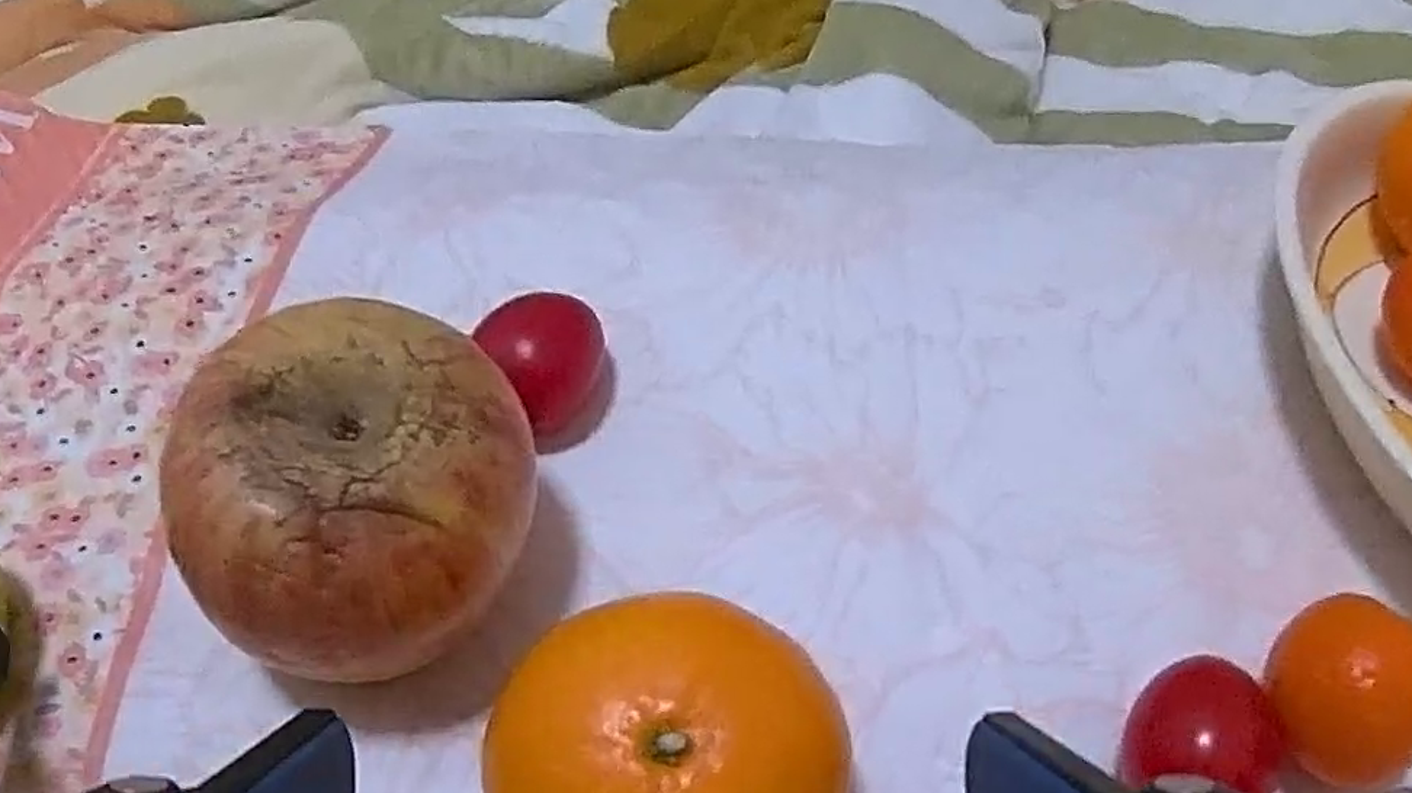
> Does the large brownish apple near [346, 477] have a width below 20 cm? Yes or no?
yes
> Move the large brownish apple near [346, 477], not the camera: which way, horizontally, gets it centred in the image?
right
